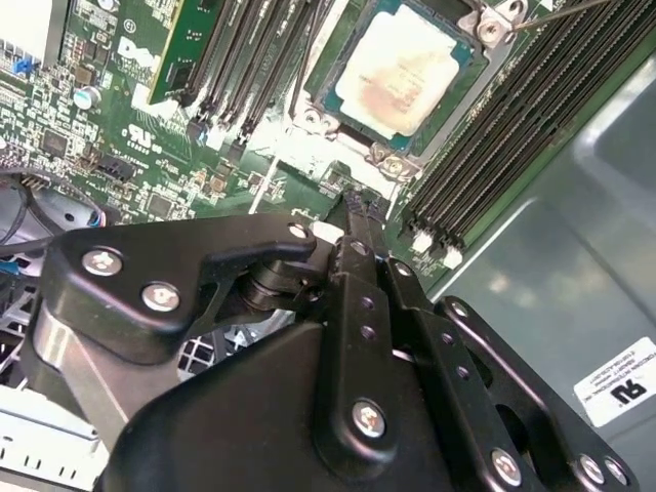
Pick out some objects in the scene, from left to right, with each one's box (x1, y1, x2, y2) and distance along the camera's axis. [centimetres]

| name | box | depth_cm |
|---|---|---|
| black cable | [0, 176, 29, 245] | 21.1 |
| green motherboard | [0, 0, 544, 289] | 19.5 |
| black cable | [0, 237, 53, 257] | 21.6 |
| black cable | [0, 167, 105, 217] | 21.5 |
| black cable | [27, 189, 65, 236] | 22.4 |
| green RAM module | [149, 0, 227, 105] | 15.3 |

